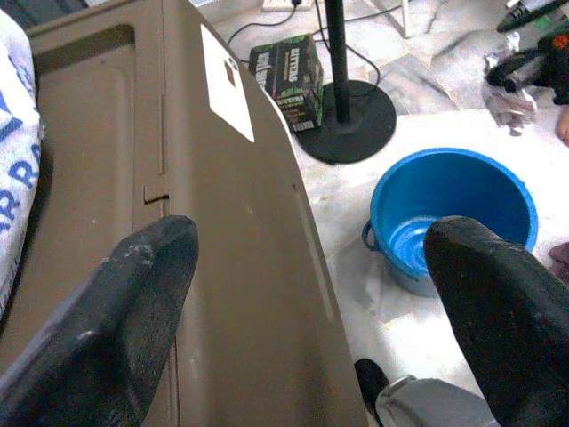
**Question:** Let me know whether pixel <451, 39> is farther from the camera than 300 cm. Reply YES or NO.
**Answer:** NO

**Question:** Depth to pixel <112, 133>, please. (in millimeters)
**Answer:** Roughly 231 mm.

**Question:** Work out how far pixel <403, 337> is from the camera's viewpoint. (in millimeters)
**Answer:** Roughly 772 mm from the viewpoint.

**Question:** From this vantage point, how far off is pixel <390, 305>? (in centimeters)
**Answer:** About 80.4 cm from the camera.

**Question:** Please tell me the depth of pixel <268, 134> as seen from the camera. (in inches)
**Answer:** 13.0 in from the camera.

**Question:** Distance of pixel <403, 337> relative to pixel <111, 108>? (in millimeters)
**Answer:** 727 mm

